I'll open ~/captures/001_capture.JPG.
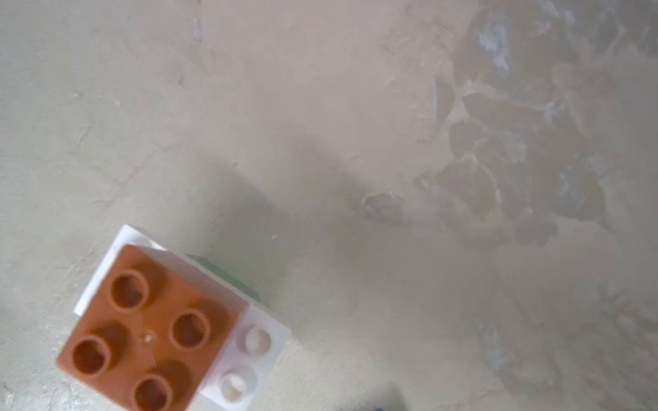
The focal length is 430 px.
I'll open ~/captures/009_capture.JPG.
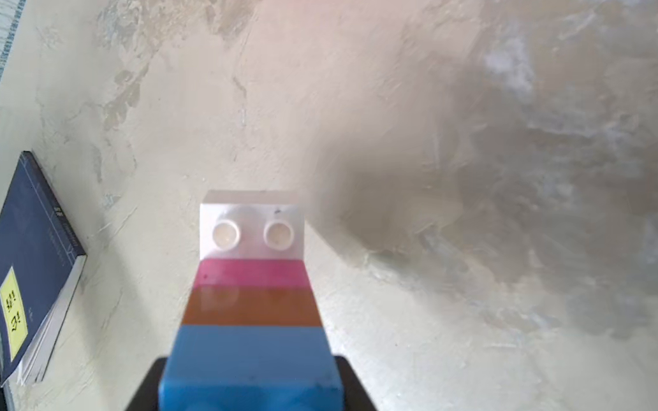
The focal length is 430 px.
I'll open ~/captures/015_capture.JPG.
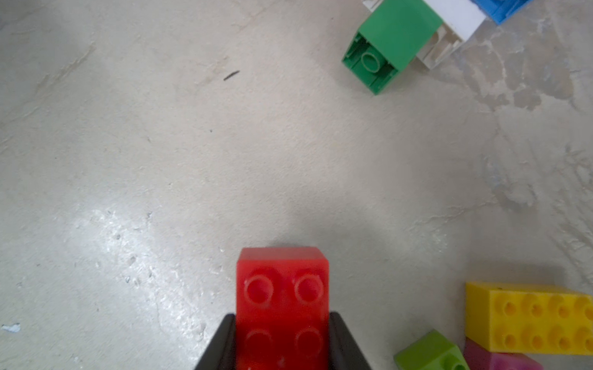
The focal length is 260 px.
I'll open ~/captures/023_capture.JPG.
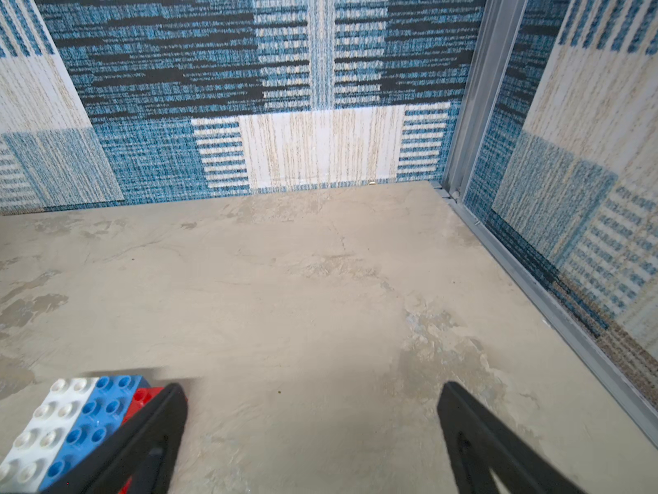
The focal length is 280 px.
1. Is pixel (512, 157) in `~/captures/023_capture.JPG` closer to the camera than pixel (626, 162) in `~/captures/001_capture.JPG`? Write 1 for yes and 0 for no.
0
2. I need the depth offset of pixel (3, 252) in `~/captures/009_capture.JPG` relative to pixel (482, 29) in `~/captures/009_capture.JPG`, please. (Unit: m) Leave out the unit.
0.243
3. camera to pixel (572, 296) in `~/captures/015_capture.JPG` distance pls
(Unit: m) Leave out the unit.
0.159
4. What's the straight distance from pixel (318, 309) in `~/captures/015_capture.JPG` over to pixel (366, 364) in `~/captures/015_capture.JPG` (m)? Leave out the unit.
0.022
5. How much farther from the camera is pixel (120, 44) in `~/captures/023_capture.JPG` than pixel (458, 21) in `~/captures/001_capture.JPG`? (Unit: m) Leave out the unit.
0.112
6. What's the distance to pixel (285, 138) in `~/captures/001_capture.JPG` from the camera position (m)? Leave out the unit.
0.208
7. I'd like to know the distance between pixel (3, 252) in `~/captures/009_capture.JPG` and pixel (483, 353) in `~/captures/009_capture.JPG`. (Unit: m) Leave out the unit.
0.472
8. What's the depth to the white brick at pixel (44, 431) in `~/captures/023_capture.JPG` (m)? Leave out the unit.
0.176
